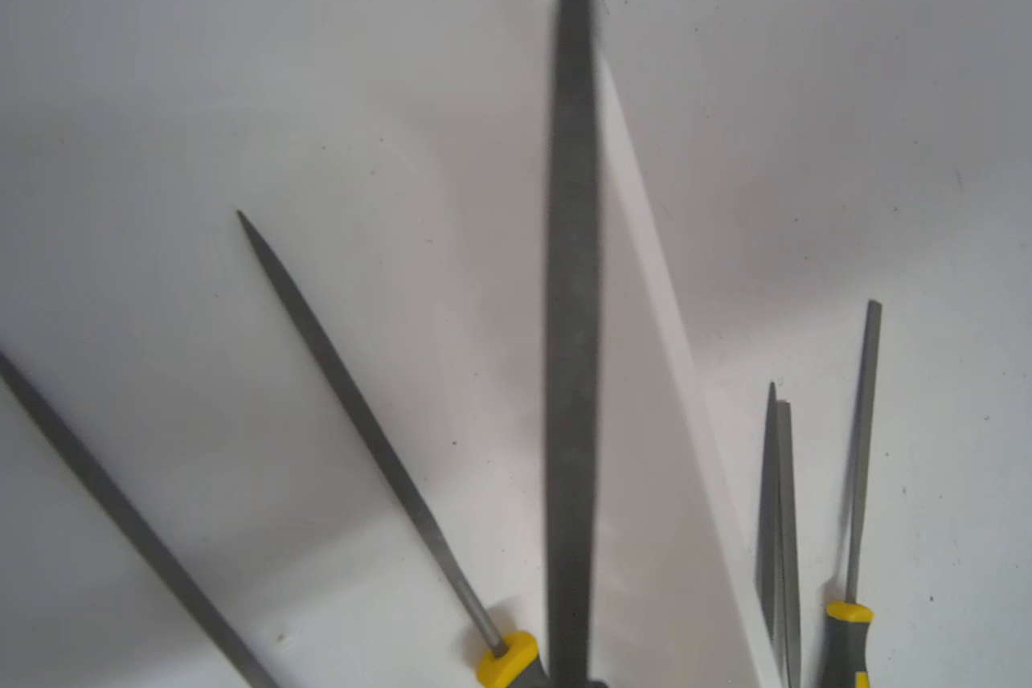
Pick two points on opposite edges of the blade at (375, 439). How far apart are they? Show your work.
True span ≈ 13.0 cm
Opposite edges: (239, 211), (503, 654)
Apparent span = √((503 - 239)² + (654 - 211)²) = 516 px
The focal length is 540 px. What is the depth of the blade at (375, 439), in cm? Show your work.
Distance from the camera = focal length · true span / apparent span = 540 · 13.0 / 516 = 13.6 cm
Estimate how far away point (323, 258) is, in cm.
13.6
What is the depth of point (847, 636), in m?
0.22
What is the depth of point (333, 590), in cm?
13.8
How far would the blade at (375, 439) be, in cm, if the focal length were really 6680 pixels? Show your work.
Distance from the camera = focal length · true span / apparent span = 6680 · 13.0 / 516 = 168.3 cm
